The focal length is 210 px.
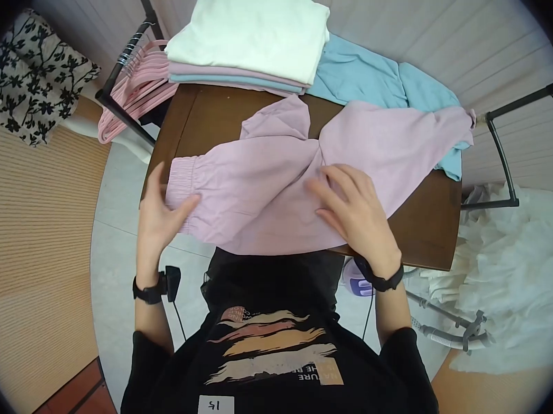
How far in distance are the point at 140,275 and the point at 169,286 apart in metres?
0.06

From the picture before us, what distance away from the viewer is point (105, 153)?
1048mm

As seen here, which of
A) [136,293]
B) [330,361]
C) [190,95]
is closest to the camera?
[330,361]

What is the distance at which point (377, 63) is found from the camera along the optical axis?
41.9 centimetres

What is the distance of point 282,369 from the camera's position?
199 millimetres

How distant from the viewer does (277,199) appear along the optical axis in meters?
0.37

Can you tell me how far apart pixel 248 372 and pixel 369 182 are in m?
0.31

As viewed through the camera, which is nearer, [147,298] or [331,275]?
[147,298]

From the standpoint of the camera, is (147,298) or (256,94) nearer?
(147,298)

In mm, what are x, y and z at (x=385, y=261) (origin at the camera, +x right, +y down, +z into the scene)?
(172, 84, 294)

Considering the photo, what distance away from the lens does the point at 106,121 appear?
42.0 centimetres

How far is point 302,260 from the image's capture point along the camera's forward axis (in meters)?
0.52

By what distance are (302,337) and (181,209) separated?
0.918 feet

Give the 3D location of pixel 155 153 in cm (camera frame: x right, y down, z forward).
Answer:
(-25.4, -11.7, 38.7)

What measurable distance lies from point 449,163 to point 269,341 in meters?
0.56

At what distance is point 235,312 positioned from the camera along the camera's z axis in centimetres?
34.2

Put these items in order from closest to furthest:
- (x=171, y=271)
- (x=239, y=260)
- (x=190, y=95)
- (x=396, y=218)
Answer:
(x=171, y=271) < (x=190, y=95) < (x=396, y=218) < (x=239, y=260)

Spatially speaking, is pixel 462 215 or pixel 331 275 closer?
pixel 331 275

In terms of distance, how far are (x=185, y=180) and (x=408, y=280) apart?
1.44 m

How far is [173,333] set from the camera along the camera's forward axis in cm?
34.5

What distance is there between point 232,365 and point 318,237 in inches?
10.35

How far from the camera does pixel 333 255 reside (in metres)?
0.58

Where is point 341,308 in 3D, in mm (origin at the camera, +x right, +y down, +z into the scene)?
(378, 583, 1084)
